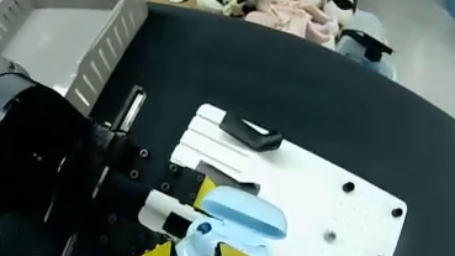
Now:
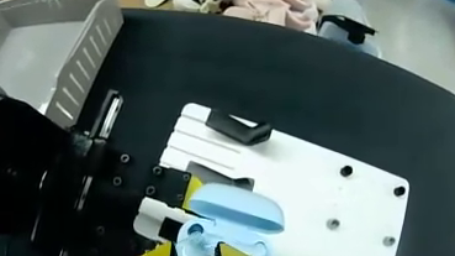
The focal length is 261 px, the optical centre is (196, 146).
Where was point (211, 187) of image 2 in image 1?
[222, 189]
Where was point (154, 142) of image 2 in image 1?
[169, 139]
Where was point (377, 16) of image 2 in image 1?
[396, 36]
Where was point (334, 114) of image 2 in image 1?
[343, 130]
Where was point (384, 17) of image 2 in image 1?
[402, 38]
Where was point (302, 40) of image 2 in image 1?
[319, 53]
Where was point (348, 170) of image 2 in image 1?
[350, 186]
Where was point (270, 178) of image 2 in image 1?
[275, 185]
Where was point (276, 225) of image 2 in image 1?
[279, 231]
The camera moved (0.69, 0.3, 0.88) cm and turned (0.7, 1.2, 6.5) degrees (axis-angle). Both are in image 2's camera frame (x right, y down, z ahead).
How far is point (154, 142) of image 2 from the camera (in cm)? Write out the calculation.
In image 1: (169, 139)
Lens distortion: small
Corrected for the turn = (169, 139) rotated by (-0.7, -1.2, -6.5) degrees = (163, 146)
Disparity in x = 163 - 154 = 9 px, too small to triangulate
Depth ~ 30.5 cm
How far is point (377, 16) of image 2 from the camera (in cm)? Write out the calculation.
In image 1: (396, 36)
Lens distortion: too large to triangulate
Depth ~ 129.0 cm
